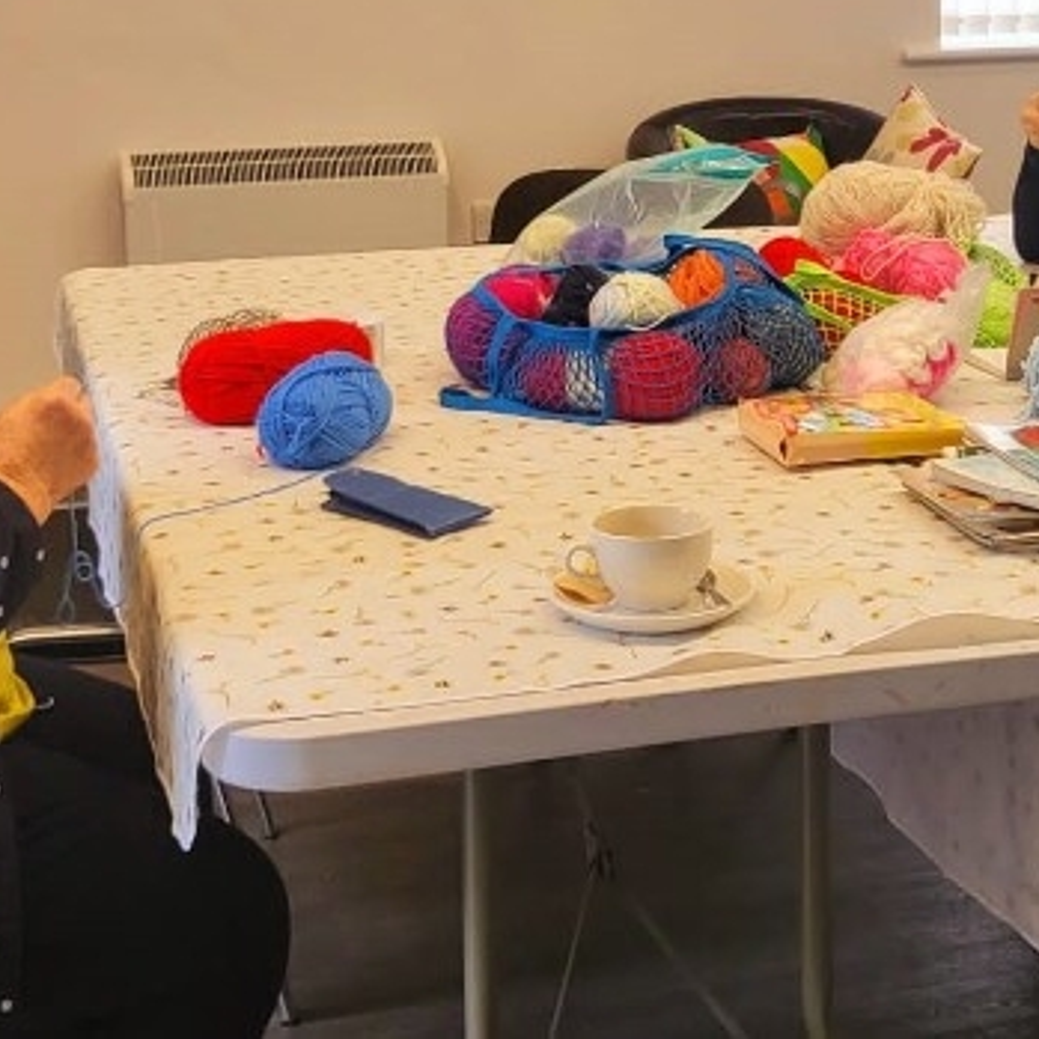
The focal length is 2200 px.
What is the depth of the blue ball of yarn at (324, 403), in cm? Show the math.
Opposite edges: (255, 416), (392, 415)
Actual size ≈ 11.7 cm
Size in the image = sqrt((392 - 255)^2 + (416 - 415)^2) = 137 px
Distance from the camera = focal length * actual size / size in the image = 2200 * 11.7 / 137 = 187.9 cm
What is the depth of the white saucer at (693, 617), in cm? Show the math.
Opposite edges: (551, 606), (756, 589)
Actual size ≈ 13.8 cm
Size in the image = sqrt((756 - 551)^2 + (606 - 589)^2) = 206 px
Distance from the camera = focal length * actual size / size in the image = 2200 * 13.8 / 206 = 147.4 cm
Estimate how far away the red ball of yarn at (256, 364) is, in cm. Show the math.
Opposite edges: (185, 413), (356, 322)
Actual size ≈ 18.0 cm
Size in the image = sqrt((356 - 185)^2 + (413 - 322)^2) = 194 px
Distance from the camera = focal length * actual size / size in the image = 2200 * 18.0 / 194 = 204.1 cm
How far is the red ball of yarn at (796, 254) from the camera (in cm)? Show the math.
Opposite edges: (758, 247), (829, 265)
Actual size ≈ 8.2 cm
Size in the image = sqrt((829 - 758)^2 + (265 - 247)^2) = 73 px
Distance from the camera = focal length * actual size / size in the image = 2200 * 8.2 / 73 = 247.1 cm
